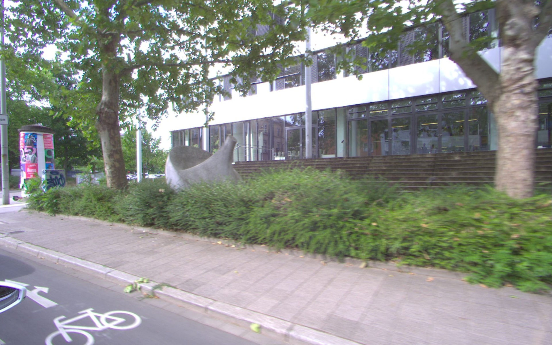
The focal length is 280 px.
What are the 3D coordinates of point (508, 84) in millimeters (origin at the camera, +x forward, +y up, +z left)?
(3672, 1166, -3024)

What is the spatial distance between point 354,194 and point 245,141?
1805 cm

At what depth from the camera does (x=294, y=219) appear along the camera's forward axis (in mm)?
4803

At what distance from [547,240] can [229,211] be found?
15.2 feet

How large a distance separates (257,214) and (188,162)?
14.0 feet

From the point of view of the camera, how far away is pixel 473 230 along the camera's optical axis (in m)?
3.60

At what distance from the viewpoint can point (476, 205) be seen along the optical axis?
4.15 m

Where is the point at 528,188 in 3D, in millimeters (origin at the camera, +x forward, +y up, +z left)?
(3668, -134, -3282)

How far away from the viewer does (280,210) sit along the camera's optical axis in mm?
5254

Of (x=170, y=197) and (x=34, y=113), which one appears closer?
(x=170, y=197)

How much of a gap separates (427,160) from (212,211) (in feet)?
30.0

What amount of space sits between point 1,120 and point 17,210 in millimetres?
5345

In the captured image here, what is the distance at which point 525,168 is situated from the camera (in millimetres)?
3659

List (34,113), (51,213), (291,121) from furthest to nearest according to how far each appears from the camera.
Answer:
(34,113)
(291,121)
(51,213)

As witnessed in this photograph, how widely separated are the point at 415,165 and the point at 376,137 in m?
14.3

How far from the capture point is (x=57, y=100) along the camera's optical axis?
835 centimetres

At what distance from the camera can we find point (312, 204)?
4.79 metres

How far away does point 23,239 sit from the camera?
21.8 ft

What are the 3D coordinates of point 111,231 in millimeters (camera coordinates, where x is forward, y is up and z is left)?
(7226, -1307, 4217)

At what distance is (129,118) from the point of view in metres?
15.2

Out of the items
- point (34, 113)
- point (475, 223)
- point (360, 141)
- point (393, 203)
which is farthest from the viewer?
point (34, 113)

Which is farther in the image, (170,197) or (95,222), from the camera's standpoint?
(95,222)

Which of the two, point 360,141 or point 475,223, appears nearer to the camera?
point 475,223
